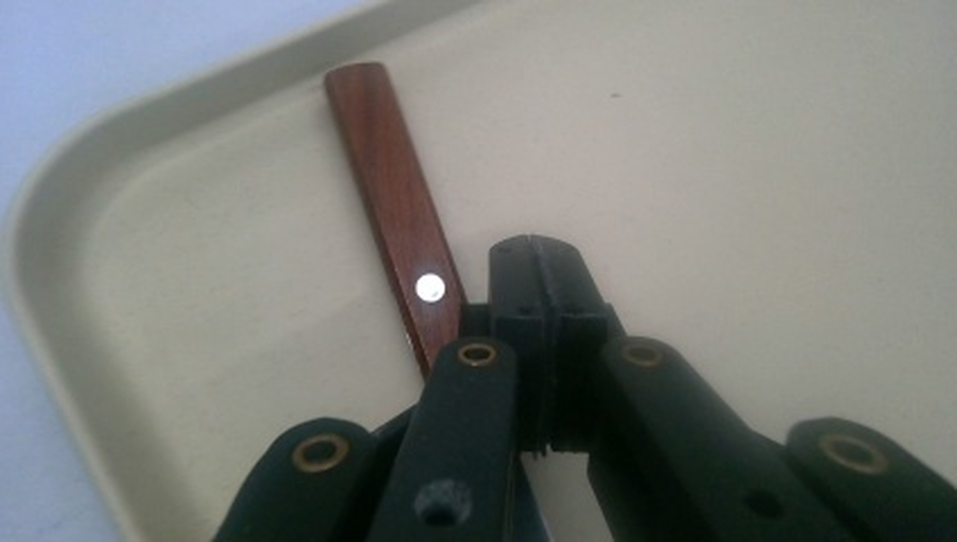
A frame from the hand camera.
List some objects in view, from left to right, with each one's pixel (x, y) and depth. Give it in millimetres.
- wooden handle knife: [411, 245], 111 mm
- beige tray: [766, 193], 140 mm

